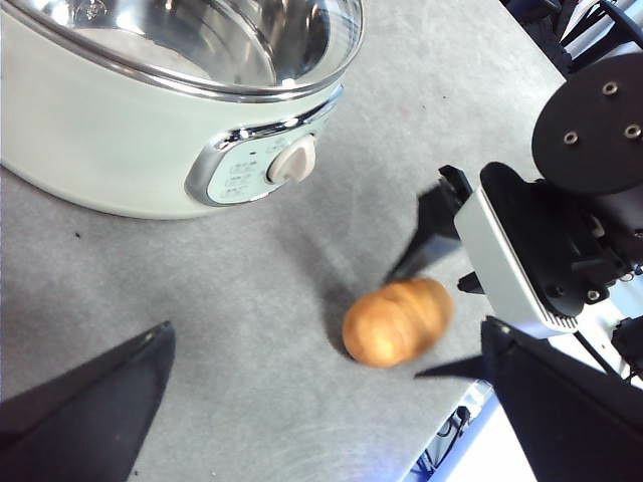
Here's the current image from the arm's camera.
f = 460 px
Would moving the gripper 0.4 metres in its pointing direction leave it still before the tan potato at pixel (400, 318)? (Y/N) N.
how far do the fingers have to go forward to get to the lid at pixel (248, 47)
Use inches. ~11.8 inches.
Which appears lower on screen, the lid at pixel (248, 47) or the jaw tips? The jaw tips.
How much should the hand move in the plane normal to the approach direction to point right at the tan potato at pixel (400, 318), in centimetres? Right by 5.1 centimetres, then down by 9.5 centimetres.
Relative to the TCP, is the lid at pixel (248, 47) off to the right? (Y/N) N.
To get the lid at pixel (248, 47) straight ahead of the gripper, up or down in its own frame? Up.
